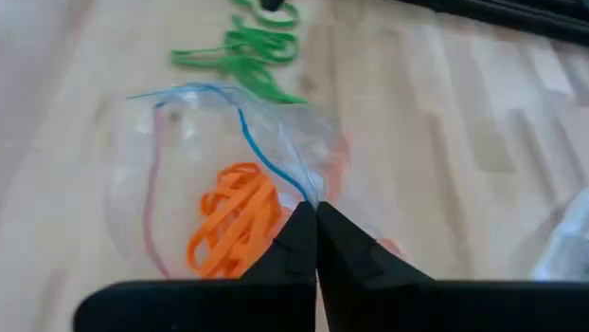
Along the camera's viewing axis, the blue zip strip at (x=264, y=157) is 0.24 metres out.
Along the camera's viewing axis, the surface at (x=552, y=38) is 0.41 metres out.
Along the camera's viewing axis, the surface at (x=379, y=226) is 0.24 metres out.
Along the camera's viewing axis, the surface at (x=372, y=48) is 0.32 metres out.
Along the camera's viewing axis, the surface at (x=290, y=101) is 0.26 metres out.
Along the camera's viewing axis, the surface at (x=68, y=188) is 0.19 metres out.
